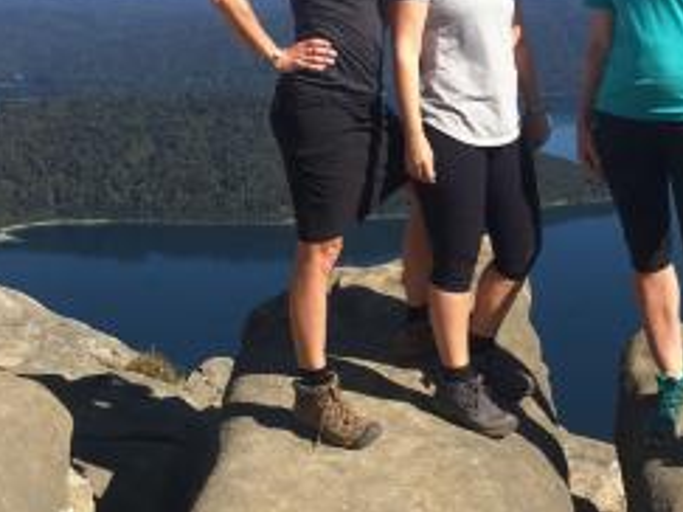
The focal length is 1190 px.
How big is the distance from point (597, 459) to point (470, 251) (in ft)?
16.5

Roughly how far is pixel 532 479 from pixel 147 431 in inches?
143

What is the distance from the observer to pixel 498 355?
7.68 metres

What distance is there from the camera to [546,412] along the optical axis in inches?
309

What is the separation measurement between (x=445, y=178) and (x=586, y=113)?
973 millimetres

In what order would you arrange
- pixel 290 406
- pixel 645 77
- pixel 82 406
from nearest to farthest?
pixel 645 77, pixel 290 406, pixel 82 406

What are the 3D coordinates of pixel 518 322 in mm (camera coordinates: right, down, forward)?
(1395, 499, 9205)

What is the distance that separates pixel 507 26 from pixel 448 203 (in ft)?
3.15

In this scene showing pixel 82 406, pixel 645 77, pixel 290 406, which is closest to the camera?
pixel 645 77

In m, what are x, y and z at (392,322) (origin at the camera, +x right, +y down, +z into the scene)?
(0.38, 0.45, 8.41)

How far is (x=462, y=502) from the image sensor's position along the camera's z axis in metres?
6.32

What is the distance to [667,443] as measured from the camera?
6.98 meters

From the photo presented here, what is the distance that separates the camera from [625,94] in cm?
596

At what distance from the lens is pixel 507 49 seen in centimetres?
597

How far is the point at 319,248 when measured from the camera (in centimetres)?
627

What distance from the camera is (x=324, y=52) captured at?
583 centimetres

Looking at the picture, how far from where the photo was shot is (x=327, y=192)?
606 centimetres

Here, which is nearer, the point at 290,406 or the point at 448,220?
the point at 448,220

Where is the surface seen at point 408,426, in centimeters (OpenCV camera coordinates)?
(41, 96, 693)

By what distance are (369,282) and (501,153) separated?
308 centimetres

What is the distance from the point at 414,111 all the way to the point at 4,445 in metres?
3.14

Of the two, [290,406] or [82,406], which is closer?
[290,406]

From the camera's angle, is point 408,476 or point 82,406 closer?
point 408,476
